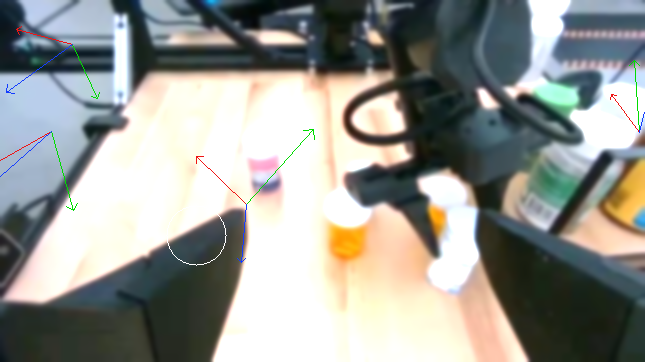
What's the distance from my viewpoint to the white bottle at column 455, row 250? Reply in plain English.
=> 0.335 m.
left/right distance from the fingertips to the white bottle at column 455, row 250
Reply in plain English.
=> Around 0.101 m to the right.
